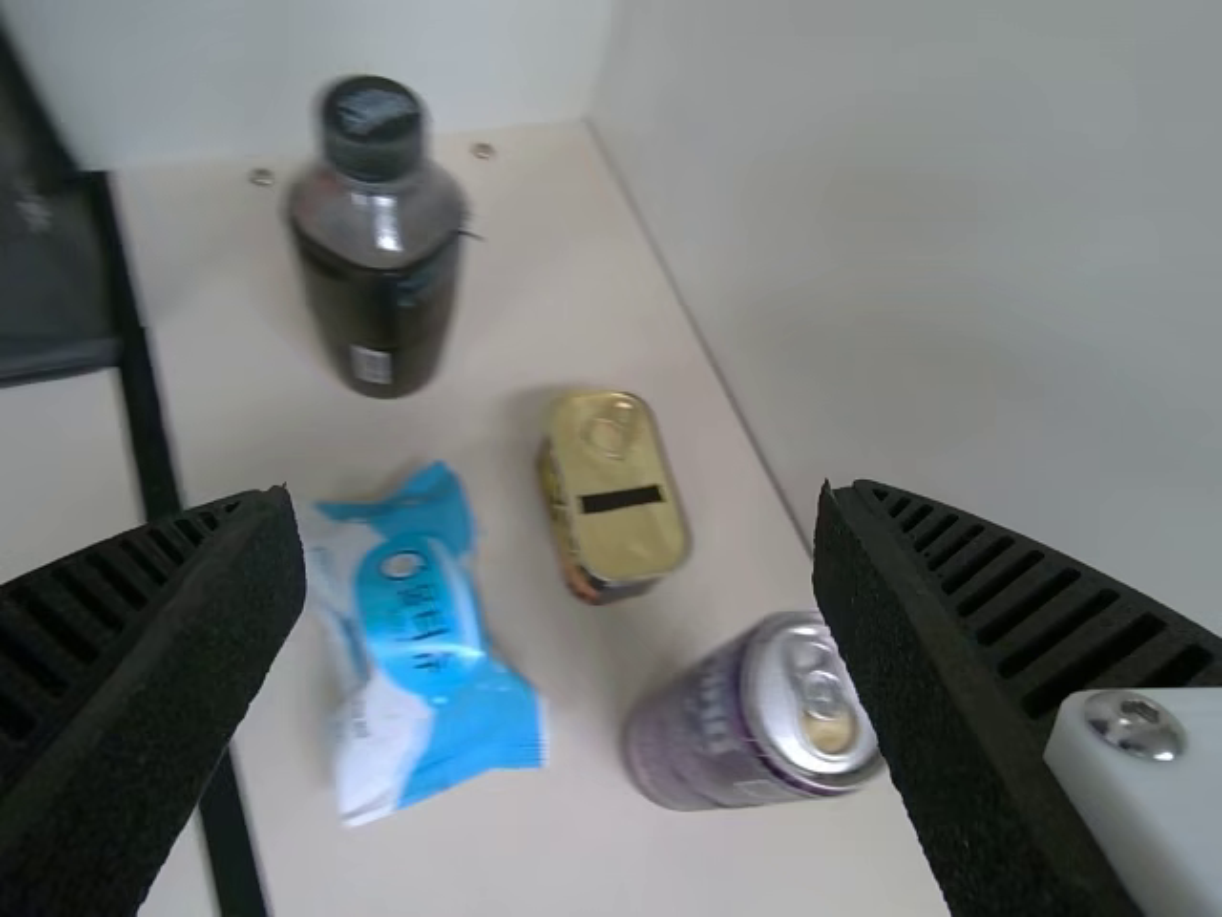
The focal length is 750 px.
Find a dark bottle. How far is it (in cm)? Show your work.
Pixel: (375, 211)
Edges: (297, 255), (464, 215)
Apparent size = √((464 − 297)² + (255 − 215)²) = 172 px
Physical size ≈ 7.3 cm
Distance from the camera = focal length × physical size / apparent size = 750 × 7.3 / 172 = 31.8 cm
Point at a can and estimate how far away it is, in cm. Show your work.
Pixel: (760, 725)
Edges: (709, 656), (774, 801)
Apparent size = √((774 − 709)² + (801 − 656)²) = 159 px
Physical size ≈ 5.0 cm
Distance from the camera = focal length × physical size / apparent size = 750 × 5.0 / 159 = 23.6 cm
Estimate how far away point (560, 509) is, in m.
0.368
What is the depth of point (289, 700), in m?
0.334
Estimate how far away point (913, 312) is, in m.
0.329
